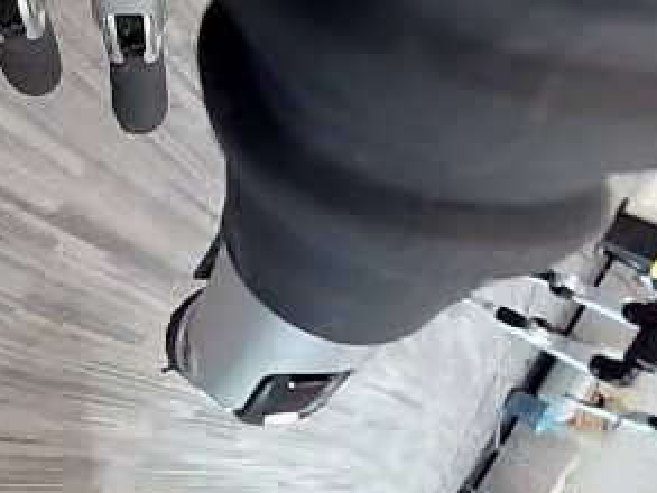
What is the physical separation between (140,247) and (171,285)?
13.8 cm

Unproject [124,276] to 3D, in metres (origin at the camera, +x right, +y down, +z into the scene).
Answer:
(-0.314, 0.049, 1.016)

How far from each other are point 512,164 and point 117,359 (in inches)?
43.59

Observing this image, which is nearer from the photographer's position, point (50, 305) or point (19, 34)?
point (19, 34)

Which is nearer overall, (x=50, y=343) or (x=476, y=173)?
(x=476, y=173)

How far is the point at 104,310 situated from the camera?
1.011m

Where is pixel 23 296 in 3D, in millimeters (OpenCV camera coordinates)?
(-404, 69, 860)

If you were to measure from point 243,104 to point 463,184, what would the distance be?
28mm

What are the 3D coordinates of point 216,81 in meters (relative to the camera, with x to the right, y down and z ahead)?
(-0.015, -0.022, 0.089)

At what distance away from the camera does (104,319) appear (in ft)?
3.357

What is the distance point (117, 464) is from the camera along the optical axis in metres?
1.276

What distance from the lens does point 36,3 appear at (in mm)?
143

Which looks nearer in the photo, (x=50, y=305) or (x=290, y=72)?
(x=290, y=72)

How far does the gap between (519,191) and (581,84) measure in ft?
0.048

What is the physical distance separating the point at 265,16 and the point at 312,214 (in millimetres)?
28

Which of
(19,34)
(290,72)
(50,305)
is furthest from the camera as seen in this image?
(50,305)

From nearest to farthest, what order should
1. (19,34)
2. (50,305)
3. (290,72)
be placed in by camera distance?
1. (290,72)
2. (19,34)
3. (50,305)

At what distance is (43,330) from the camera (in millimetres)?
925

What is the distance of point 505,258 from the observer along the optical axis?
100 millimetres

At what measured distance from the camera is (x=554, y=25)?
67mm

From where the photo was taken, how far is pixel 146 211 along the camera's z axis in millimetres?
984

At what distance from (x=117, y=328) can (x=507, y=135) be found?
1.057 metres

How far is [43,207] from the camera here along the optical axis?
0.817 m
